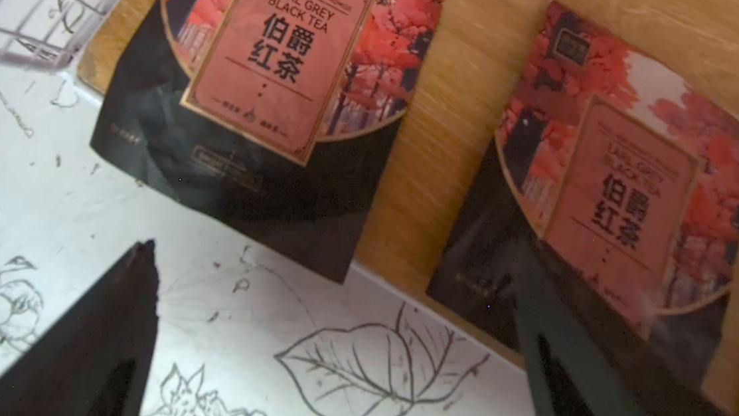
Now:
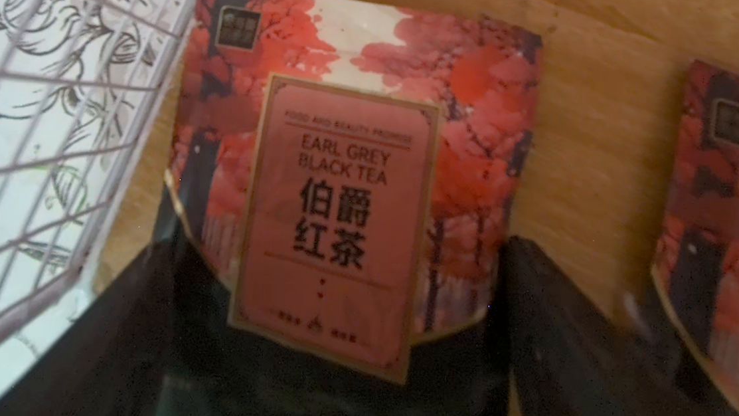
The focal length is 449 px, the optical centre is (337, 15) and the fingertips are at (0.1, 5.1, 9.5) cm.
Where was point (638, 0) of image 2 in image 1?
out of view
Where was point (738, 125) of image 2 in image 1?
[573, 47]
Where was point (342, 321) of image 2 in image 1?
[271, 115]
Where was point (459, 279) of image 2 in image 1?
[358, 104]
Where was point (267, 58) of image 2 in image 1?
out of view
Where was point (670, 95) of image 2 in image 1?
[532, 22]
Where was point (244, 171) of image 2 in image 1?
out of view
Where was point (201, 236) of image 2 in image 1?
[178, 35]
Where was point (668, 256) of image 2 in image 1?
[508, 124]
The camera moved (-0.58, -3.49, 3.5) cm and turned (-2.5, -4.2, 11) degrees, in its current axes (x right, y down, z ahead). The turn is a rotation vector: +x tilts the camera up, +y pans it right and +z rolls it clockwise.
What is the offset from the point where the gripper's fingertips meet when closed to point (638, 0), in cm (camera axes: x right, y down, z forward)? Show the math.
Same point in image 1: out of view, so can't triangulate
Depth ≈ 11.0 cm
Right of the camera = (x − centre x) × depth ÷ focal length = (638 − 337) × 11.0 ÷ 449 = 7.4 cm
Down from the camera = (y − centre y) × depth ÷ focal length = (0 − 15) × 11.0 ÷ 449 = -0.4 cm
From the fingertips = (right, down, depth) − fingertips = (7.4, -0.4, 11.0) − (0.1, 5.1, 9.5) = (7.3, -5.5, 1.5) cm
Between the fingers? no
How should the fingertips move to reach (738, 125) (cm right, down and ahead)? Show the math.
Same point in image 1: (573, 47)
Lens distortion: small
Without the rotation = (573, 47) rotated by (2.5, 4.2, -11) degrees = (617, -22)
Disparity in y = -22 − 125 = -147 px
Pixels from centre = -22 − 15 = -37 px
Depth = (focal length × move down − pixels from centre × move ahead) ÷ disparity = (449 × (-3.49) − (-37) × 3.5) ÷ (-147) = (-1567.01 − (-129.5)) ÷ (-147) = -1437.51 ÷ (-147) = 9.8 cm
Right of the camera ≈ 8.8 cm
Down from the camera ≈ 2.2 cm
From the fingertips = (right, down, depth) − fingertips = (8.8, 2.2, 9.8) − (0.1, 5.1, 9.5) = (8.7, -2.9, 0.3) cm
Between the fingers? no
